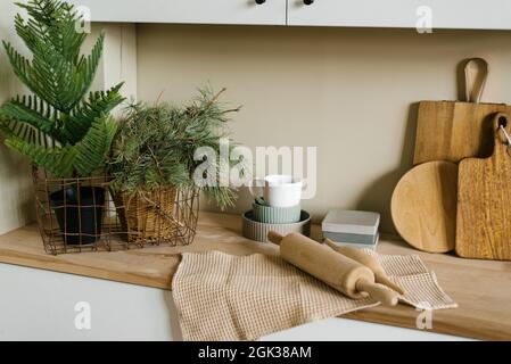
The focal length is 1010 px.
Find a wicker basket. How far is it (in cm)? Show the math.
Pixel: (151, 216)
Edges: (116, 208), (194, 226)
Apparent span = sqrt((194 - 116)^2 + (226 - 208)^2) = 80 px
Real span ≈ 17.2 cm
Depth = focal length * real span / apparent span = 1010 * 17.2 / 80 = 217.2 cm
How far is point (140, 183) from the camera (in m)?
2.117
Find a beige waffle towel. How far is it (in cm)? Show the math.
Pixel: (277, 294)
Edges: (174, 298), (438, 287)
Apparent span = sqrt((438 - 174)^2 + (298 - 287)^2) = 264 px
Real span ≈ 51.2 cm
Depth = focal length * real span / apparent span = 1010 * 51.2 / 264 = 195.9 cm
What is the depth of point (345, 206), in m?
2.357
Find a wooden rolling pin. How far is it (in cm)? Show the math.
Pixel: (331, 267)
Edges: (268, 233), (397, 302)
Apparent span = sqrt((397 - 268)^2 + (302 - 233)^2) = 146 px
Real span ≈ 28.0 cm
Depth = focal length * real span / apparent span = 1010 * 28.0 / 146 = 193.7 cm
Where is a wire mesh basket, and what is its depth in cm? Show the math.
Pixel: (110, 215)
Edges: (36, 211), (196, 221)
Apparent span = sqrt((196 - 36)^2 + (221 - 211)^2) = 160 px
Real span ≈ 34.6 cm
Depth = focal length * real span / apparent span = 1010 * 34.6 / 160 = 218.4 cm
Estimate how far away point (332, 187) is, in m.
2.359
